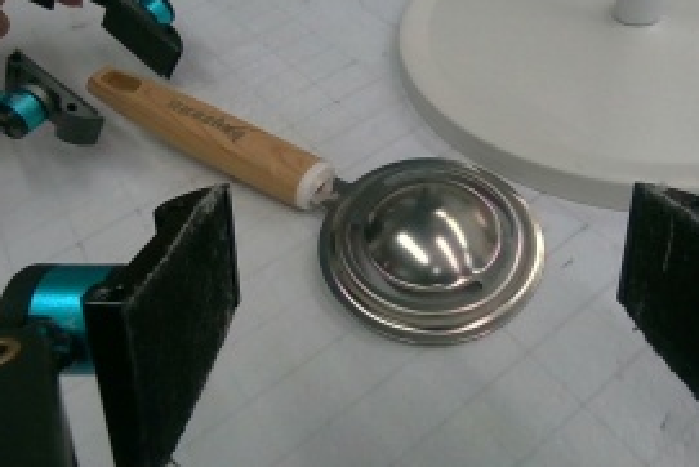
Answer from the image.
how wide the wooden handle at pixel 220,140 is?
Around 2.1 centimetres across.
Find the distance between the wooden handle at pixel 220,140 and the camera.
Maybe 21.1 centimetres.
